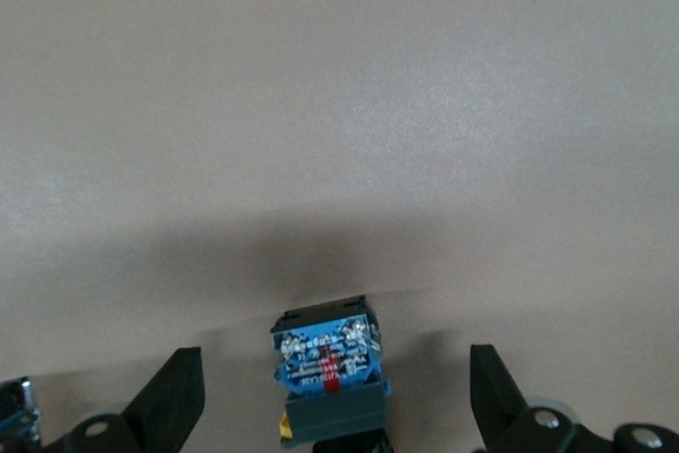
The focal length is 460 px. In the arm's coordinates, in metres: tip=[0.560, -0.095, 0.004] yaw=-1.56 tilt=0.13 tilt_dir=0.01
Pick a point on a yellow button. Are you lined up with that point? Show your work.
Yellow button: at (286, 426)
Where the gripper would land: (336, 354)
Gap right in the picture ~ -0.017 m
Gap up in the picture ~ -0.022 m
Picture right, in the arm's axes = (cos(yaw), sin(yaw)) = (cos(-1.56), sin(-1.56)) = (0.011, -1.000)
Picture up, in the arm's axes = (-sin(yaw), cos(yaw)) = (1.000, 0.011)
Move = gap right * picture right + gap up * picture up = -0.017 * (0.011, -1.000) + (-0.022) * (1.000, 0.011) = (-0.022, 0.017) m
New position = tip + move = (0.560, -0.095) + (-0.022, 0.017) = (0.538, -0.078) m
Length of the move = sqrt((-0.022)**2 + 0.017**2) = 0.028 m
Lined up (within 0.02 m)? 0.028 >= 0.02, so no
